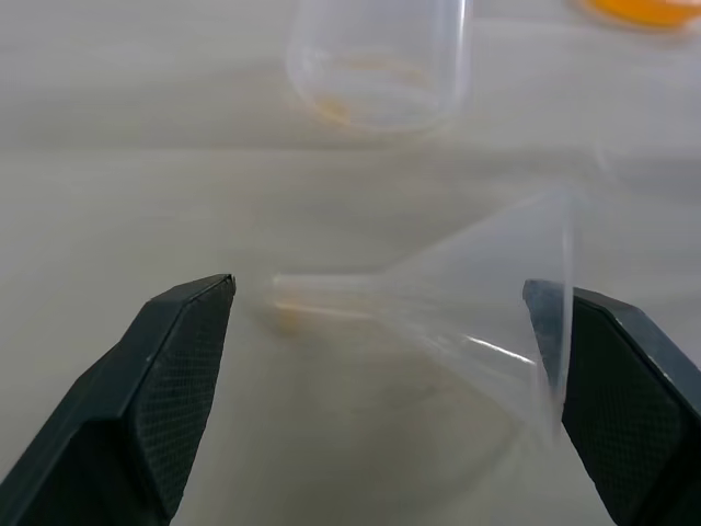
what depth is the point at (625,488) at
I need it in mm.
roughly 67mm
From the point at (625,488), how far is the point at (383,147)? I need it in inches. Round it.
roughly 5in
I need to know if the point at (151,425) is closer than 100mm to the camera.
yes
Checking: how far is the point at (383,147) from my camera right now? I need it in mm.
roughly 149mm
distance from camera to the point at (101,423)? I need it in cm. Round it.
roughly 6cm
